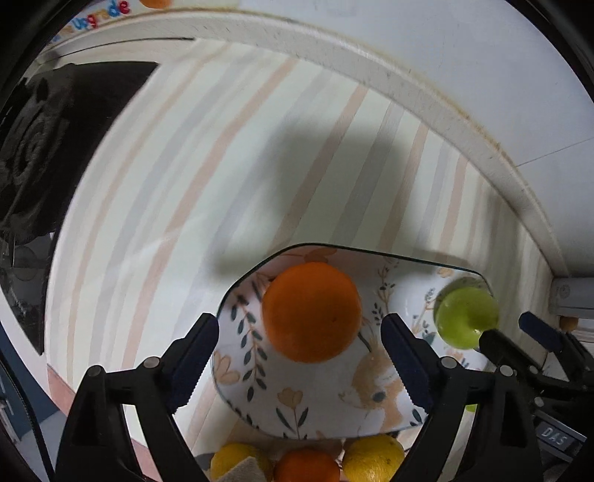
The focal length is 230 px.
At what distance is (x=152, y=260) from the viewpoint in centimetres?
15.2

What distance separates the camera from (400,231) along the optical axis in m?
0.183

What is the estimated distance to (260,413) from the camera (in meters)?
0.153

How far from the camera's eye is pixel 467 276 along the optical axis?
6.83 inches

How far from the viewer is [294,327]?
12.0 cm

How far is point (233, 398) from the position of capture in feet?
0.495

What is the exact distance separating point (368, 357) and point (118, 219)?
239 millimetres

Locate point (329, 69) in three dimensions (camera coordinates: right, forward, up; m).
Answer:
(0.033, 0.183, 0.194)

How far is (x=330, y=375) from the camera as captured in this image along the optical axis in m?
0.160

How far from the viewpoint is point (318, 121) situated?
17.7 cm

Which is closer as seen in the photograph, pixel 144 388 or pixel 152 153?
pixel 144 388

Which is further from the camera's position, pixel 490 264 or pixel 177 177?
pixel 490 264

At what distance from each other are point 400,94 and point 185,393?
0.298 metres

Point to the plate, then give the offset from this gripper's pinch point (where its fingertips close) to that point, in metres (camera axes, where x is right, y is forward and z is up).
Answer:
[319,411], offset (0.018, 0.027, -0.100)

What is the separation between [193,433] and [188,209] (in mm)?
205

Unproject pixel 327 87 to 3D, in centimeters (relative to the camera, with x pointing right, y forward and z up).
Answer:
(2.9, 18.1, 16.3)

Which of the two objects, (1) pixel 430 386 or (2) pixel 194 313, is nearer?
(1) pixel 430 386

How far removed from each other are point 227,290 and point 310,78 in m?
0.212
